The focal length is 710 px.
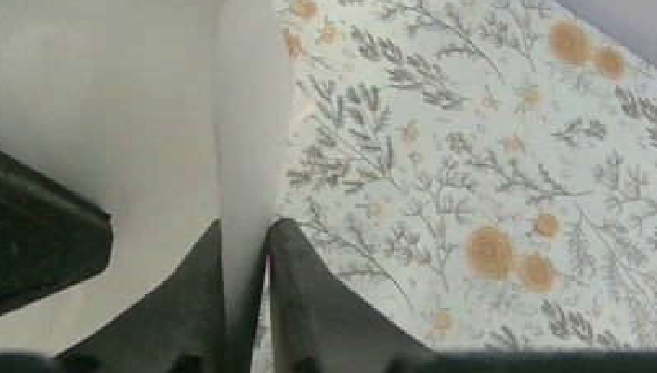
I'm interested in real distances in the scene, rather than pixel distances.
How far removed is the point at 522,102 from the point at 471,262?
144mm

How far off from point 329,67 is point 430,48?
90 millimetres

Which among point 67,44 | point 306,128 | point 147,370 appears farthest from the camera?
point 306,128

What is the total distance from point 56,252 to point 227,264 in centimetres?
3.6

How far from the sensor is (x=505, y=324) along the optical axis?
1.786ft

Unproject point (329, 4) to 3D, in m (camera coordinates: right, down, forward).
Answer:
(0.000, -0.144, 0.556)

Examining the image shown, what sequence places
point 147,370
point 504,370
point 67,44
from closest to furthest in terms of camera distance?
point 504,370
point 147,370
point 67,44

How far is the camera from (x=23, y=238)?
123mm

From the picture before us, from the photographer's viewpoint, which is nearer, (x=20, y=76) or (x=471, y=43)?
(x=20, y=76)

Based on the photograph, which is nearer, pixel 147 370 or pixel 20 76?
pixel 147 370

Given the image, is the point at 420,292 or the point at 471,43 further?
the point at 471,43

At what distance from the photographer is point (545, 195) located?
580mm

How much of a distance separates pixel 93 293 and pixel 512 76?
50.5cm

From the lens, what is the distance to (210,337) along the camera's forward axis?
9.0 centimetres

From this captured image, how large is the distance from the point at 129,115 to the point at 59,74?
1.6 cm

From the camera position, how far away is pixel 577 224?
0.58 meters

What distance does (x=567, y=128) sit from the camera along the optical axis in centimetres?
60.1

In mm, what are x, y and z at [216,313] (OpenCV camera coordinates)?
(-16, 18, 99)

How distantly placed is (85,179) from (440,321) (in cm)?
42.7

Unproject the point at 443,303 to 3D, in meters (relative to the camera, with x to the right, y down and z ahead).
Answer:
(0.082, 0.084, 0.532)

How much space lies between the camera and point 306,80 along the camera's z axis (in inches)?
21.07

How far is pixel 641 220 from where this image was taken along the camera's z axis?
605 millimetres

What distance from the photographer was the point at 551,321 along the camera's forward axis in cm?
55.7
